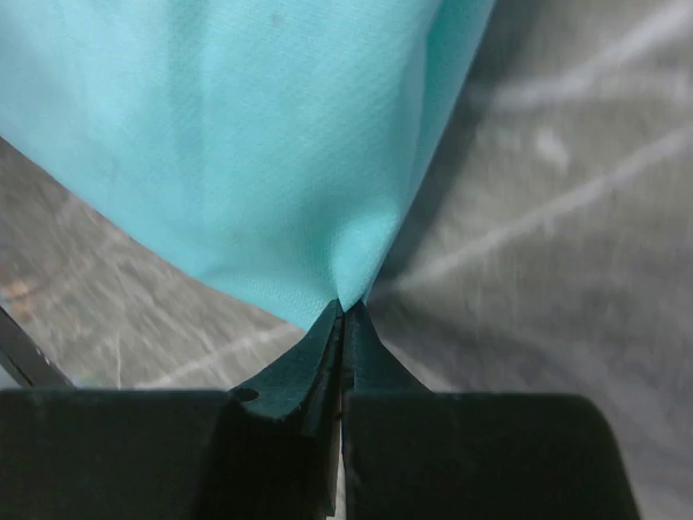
Q1. How far forward of the tool tip is the cloth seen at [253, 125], along the tool axis, in cm?
A1. 2.2 cm.

Q2. Align with the cloth: left or right?
A2. Left.

